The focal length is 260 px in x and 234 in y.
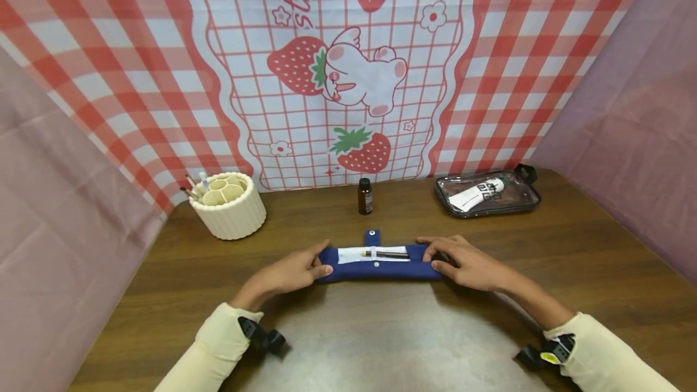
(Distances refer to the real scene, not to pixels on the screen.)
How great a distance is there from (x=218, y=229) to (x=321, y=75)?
15.28 inches

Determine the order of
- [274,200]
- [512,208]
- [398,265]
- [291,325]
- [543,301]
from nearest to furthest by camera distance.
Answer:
[543,301] < [291,325] < [398,265] < [512,208] < [274,200]

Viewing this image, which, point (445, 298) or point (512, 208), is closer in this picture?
point (445, 298)

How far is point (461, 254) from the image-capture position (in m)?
0.428

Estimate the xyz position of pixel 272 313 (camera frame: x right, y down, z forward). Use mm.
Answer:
(-130, 226, 454)

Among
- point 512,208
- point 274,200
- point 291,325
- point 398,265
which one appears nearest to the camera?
point 291,325

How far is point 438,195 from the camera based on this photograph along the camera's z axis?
0.631m

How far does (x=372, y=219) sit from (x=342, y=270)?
0.174 metres

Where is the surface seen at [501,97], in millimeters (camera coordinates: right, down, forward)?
(335, -240, 574)

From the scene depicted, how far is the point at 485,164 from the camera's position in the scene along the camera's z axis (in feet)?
2.351

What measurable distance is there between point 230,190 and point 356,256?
0.287 meters

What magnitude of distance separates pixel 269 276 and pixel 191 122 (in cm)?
37.0

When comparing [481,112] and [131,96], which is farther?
[481,112]

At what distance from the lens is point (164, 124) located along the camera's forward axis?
0.512 metres

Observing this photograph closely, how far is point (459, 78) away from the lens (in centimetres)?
53.1

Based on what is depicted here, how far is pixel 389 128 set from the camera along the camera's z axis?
57.8 centimetres

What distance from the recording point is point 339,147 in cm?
60.3

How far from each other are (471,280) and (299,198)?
1.421ft

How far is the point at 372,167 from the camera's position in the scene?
0.657 meters

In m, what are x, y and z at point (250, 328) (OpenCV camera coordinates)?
(-0.132, 0.199, 0.355)

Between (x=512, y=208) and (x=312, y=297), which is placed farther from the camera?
(x=512, y=208)

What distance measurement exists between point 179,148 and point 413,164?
548mm

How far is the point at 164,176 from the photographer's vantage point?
59.4 centimetres
